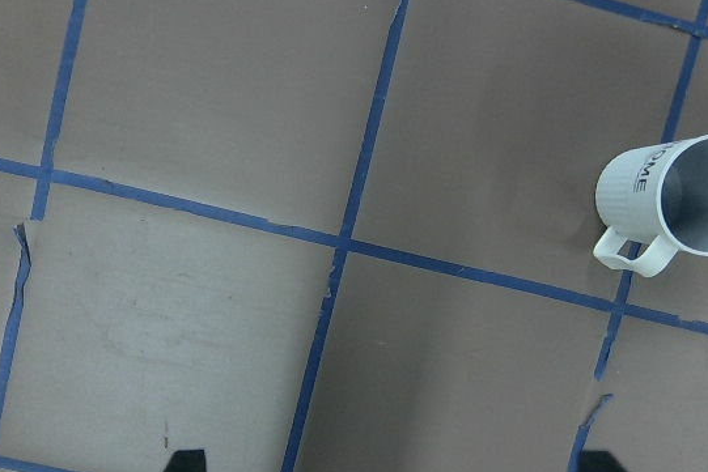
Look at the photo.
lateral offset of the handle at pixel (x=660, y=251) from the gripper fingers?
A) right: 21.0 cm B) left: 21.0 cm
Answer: A)
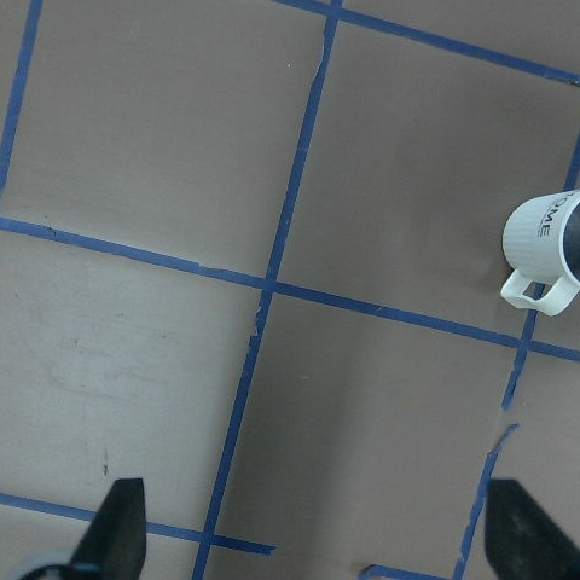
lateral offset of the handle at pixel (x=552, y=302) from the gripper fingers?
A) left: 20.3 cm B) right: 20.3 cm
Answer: B)
